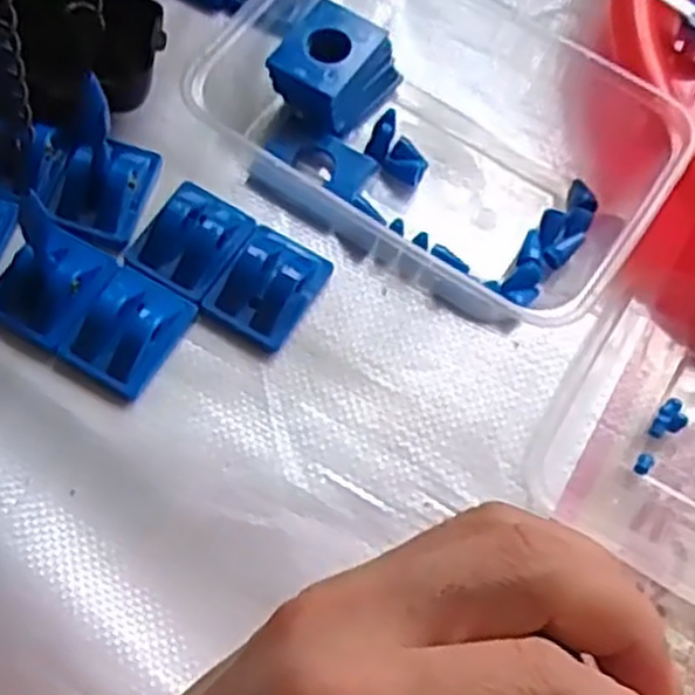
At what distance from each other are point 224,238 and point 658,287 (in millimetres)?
172

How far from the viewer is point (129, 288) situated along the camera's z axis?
0.322 metres

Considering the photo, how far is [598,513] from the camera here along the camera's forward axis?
0.319 meters

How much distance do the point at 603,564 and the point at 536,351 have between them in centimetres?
16.1

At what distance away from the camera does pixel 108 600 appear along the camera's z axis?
0.272 metres

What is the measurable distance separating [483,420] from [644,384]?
6.3cm

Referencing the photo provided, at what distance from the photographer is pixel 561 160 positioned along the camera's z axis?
0.392 meters

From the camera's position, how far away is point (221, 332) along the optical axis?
0.329m

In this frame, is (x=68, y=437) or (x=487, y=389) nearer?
(x=68, y=437)

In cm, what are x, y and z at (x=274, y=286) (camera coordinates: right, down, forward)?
(-2.8, -2.1, 32.9)

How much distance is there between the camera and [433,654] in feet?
0.557

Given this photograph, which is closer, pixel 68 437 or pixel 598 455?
pixel 68 437

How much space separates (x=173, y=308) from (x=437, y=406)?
0.337 ft

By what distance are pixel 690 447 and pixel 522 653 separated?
187 millimetres

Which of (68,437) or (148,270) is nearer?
(68,437)

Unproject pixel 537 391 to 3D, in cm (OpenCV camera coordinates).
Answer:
(6.8, 1.8, 33.9)

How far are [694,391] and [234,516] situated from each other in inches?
6.93

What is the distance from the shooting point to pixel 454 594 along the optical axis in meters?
0.182

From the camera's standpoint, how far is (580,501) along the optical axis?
32.1 centimetres

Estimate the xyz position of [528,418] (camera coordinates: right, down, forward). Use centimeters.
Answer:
(6.4, 2.7, 33.2)

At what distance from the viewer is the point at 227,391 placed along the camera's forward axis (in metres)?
0.318
